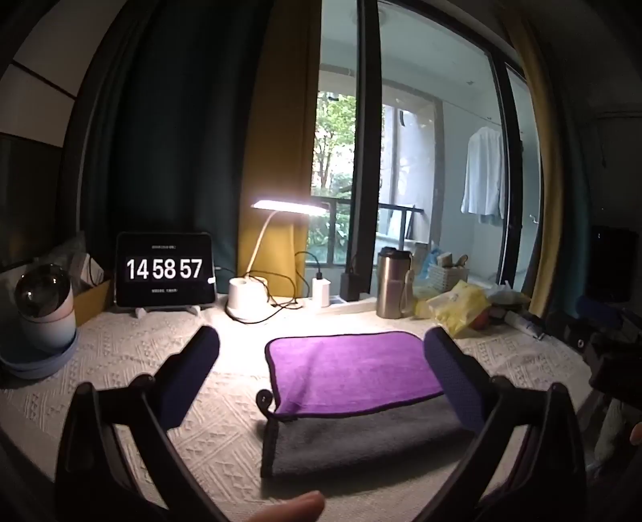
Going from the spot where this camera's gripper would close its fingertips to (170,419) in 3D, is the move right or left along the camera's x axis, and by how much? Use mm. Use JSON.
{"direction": "left", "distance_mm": 52}

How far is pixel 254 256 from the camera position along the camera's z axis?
548 millimetres

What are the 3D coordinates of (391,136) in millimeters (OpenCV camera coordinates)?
(880, -1485, 2631)

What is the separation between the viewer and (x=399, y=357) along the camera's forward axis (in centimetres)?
37.8

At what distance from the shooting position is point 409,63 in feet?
6.209

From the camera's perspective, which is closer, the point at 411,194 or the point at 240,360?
the point at 240,360

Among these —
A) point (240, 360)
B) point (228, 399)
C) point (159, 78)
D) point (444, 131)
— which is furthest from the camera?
point (444, 131)

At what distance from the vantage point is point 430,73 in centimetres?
193.8

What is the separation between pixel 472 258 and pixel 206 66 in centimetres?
285.7

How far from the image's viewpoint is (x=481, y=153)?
1.580 metres

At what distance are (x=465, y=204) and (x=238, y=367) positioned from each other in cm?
212.2

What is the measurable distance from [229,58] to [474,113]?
2.790 metres

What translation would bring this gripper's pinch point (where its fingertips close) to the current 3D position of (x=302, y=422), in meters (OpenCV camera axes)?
(-0.018, 0.138, 0.088)

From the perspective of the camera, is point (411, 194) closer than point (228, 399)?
No

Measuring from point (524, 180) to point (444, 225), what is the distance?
51.73 inches

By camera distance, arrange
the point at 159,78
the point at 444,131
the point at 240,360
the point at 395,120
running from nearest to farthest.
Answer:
the point at 240,360 < the point at 159,78 < the point at 444,131 < the point at 395,120

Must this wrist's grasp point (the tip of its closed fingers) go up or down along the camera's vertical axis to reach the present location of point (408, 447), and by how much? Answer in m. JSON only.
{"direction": "down", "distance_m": 0.149}

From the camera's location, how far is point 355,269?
0.767m

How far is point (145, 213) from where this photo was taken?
498 millimetres

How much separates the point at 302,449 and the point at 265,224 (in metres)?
0.432

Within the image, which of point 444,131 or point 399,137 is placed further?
point 399,137

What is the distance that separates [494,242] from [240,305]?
2.506 meters

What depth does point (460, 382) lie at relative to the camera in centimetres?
7.3

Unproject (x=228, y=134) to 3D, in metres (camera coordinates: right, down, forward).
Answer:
(-0.215, -0.295, 0.499)

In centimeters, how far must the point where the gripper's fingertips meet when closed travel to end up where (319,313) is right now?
43.3

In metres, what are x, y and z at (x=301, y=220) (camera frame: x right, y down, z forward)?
(-0.042, -0.092, 0.573)

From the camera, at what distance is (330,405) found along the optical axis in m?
0.262
